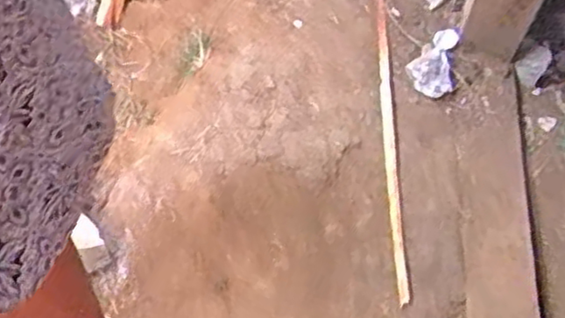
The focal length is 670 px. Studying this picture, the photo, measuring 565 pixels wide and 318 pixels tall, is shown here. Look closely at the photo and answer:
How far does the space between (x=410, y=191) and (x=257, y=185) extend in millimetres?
300

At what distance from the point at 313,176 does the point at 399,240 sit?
0.694 feet

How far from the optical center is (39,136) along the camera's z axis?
279 millimetres

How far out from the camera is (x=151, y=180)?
48.21 inches

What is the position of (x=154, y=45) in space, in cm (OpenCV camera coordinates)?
(-27.4, -24.4, 141.9)

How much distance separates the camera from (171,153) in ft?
3.994

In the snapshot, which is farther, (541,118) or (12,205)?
(541,118)

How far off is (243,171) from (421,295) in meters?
0.398

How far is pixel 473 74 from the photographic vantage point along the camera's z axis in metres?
1.385

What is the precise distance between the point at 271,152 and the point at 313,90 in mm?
154

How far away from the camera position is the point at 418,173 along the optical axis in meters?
1.267

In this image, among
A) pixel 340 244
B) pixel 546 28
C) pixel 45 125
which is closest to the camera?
pixel 45 125

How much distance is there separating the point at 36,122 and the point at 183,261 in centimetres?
97.1

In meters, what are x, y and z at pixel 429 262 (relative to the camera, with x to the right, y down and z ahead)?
(0.269, 0.189, 1.239)

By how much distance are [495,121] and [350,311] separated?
0.494 meters

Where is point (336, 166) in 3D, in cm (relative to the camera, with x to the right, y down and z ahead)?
(9.8, 1.4, 121.7)

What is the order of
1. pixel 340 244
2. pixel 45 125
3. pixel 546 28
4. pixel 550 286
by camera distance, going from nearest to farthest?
pixel 45 125, pixel 340 244, pixel 550 286, pixel 546 28

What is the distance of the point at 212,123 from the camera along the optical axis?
3.997 feet

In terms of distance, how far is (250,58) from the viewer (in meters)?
1.271

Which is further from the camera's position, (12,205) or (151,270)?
(151,270)

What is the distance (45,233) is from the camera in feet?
0.972

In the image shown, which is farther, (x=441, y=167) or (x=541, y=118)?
(x=541, y=118)

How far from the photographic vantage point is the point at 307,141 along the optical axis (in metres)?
1.208
